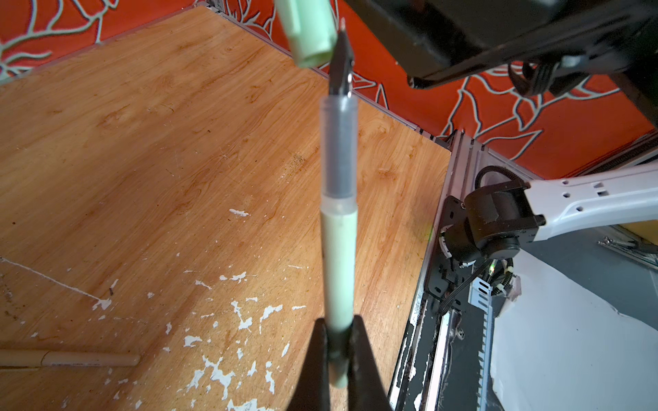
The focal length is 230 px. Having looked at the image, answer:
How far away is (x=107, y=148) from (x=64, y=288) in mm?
192

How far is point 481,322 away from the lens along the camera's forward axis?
0.36 meters

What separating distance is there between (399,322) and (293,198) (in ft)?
0.79

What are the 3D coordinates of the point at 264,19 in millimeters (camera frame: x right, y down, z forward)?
(-190, -448, 621)

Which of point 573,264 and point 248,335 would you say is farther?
point 573,264

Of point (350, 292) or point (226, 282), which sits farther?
point (226, 282)

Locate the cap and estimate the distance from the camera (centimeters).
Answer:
[307,35], 5.9 centimeters

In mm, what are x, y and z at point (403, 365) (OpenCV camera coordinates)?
(93, 212, 311)

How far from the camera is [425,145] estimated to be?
0.53 m

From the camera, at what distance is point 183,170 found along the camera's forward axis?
1.193 feet

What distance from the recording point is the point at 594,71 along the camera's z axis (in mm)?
117

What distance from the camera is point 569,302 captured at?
0.42 m

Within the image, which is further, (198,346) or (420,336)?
(420,336)

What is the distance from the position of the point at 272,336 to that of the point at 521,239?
334 mm

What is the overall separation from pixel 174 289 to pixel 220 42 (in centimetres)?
50.5

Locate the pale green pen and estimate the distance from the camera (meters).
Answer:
(338,231), 0.071 meters

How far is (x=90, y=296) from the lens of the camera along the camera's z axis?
266 millimetres

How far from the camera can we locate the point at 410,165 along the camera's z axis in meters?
0.49

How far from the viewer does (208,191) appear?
1.172 feet
